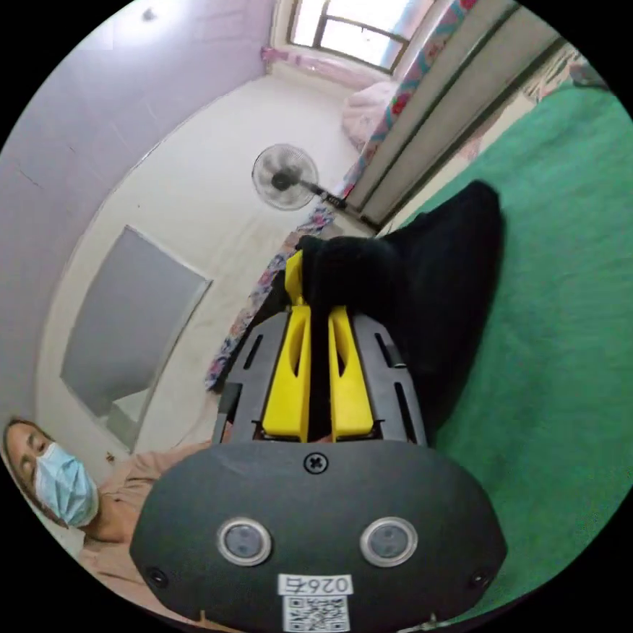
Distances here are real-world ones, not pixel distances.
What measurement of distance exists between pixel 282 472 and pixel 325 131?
9.482 ft

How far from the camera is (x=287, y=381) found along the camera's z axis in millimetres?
75

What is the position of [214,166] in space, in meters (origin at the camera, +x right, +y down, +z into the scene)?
(-1.070, -1.534, 1.609)

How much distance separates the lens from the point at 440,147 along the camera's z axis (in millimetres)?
789

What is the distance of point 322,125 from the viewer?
1.826 m

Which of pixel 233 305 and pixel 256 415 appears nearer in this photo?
pixel 256 415

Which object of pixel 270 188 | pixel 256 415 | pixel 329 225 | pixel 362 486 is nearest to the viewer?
pixel 362 486

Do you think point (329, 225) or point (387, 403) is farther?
point (329, 225)

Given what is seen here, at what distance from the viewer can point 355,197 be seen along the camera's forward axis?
1.554m

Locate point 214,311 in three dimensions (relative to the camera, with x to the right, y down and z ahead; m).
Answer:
(-0.849, -0.035, 1.583)

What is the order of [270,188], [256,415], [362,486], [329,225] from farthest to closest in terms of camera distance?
[329,225] → [270,188] → [256,415] → [362,486]

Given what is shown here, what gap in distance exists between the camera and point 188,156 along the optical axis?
1.575 m

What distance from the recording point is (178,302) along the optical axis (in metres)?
1.532

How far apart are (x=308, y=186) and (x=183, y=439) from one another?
2.391m

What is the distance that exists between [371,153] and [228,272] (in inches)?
56.52

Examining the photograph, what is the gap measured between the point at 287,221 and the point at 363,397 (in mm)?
1883

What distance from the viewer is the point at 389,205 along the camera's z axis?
1.455 metres

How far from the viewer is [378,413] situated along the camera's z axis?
0.205 feet

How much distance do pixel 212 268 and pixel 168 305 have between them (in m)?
0.519

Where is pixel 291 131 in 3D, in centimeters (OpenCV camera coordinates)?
(-31.0, -213.2, 175.1)

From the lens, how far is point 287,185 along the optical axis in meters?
1.231

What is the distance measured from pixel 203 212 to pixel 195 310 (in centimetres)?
90.8
